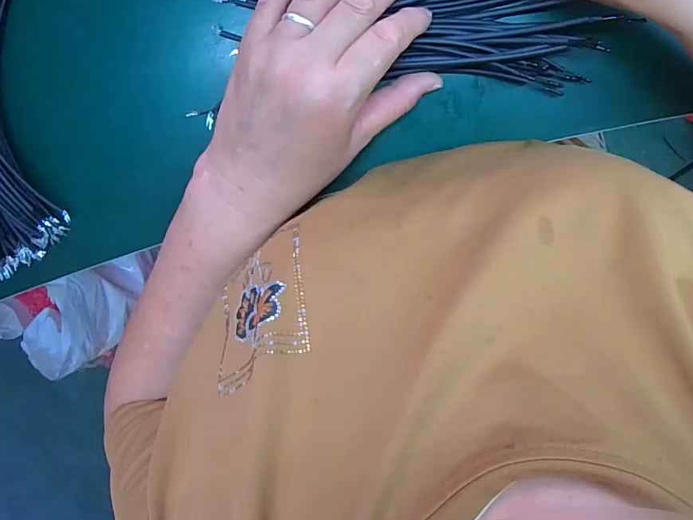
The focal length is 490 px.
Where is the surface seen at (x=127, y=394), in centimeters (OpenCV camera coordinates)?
(-16.5, 9.6, 32.3)

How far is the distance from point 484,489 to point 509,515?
13 mm

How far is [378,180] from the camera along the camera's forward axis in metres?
0.272

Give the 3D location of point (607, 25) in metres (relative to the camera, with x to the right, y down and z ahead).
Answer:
(0.165, -0.158, 0.263)

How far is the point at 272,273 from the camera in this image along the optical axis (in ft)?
0.776

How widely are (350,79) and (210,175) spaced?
0.098 metres

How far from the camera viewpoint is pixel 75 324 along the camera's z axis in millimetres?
627

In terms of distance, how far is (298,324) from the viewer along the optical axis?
21.5cm

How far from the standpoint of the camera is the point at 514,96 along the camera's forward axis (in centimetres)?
28.7

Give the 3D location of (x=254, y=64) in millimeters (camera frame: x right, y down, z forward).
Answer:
(-52, -99, 239)

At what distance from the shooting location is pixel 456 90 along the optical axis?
0.288 metres

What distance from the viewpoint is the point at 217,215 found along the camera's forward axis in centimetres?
27.3

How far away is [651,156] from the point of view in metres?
1.020

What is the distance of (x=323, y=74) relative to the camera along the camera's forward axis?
0.230m
